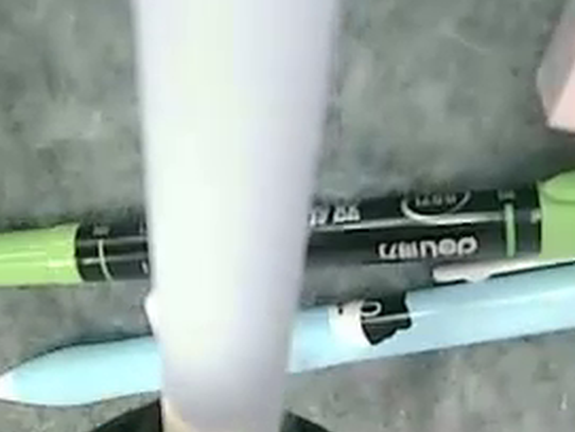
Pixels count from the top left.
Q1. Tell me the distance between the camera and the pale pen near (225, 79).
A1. ~6.8 cm

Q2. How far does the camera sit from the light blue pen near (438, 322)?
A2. ~17.1 cm

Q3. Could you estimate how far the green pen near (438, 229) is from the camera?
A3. ~16.1 cm

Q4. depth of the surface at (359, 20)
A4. ~14.6 cm

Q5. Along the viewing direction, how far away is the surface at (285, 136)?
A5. ~7.2 cm

